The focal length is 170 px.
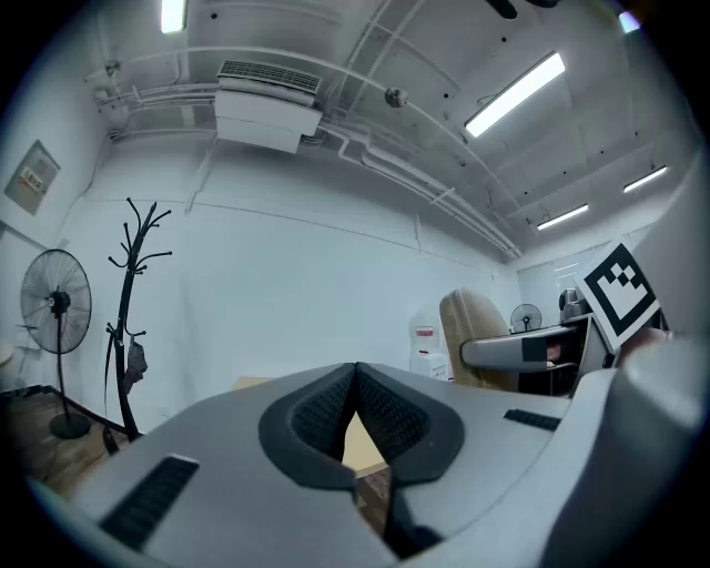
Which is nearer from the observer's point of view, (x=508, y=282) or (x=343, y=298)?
(x=343, y=298)

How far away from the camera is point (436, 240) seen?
2689 mm

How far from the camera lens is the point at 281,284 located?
148.1cm

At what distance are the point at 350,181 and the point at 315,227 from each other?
3.278 feet

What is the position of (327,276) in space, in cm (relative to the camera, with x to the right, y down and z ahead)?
(-29.3, -4.7, 169.7)

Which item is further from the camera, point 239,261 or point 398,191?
point 398,191

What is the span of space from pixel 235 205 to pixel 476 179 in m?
4.26

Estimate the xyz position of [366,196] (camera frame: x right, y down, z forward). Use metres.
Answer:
(0.146, -1.205, 2.234)

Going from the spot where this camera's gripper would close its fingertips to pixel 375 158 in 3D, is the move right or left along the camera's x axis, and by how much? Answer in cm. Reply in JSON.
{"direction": "right", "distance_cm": 22.3}

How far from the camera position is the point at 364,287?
6.063 feet

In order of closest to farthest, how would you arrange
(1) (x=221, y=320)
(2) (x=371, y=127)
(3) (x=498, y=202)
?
1. (1) (x=221, y=320)
2. (2) (x=371, y=127)
3. (3) (x=498, y=202)

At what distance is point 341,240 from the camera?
1.88 meters

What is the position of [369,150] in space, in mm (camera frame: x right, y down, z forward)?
(151, -1461, 1584)

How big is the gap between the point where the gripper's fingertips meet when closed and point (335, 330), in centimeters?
155.7

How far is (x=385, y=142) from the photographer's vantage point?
2100 millimetres

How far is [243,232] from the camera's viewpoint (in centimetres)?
142.8

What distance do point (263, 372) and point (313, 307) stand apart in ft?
2.40

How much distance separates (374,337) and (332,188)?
1.92m

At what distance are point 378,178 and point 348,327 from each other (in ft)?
7.71

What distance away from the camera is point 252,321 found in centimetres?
129.4

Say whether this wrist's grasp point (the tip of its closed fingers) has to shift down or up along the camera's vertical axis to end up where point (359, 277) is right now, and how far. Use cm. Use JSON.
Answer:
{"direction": "up", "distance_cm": 9.3}

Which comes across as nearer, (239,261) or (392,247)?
(239,261)

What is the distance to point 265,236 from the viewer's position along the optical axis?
4.970 ft

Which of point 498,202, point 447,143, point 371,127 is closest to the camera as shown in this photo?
point 371,127

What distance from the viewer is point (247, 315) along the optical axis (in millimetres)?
1290

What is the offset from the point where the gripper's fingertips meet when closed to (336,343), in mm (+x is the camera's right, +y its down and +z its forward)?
(-199, 549, 1454)

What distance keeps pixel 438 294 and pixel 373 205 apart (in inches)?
63.73
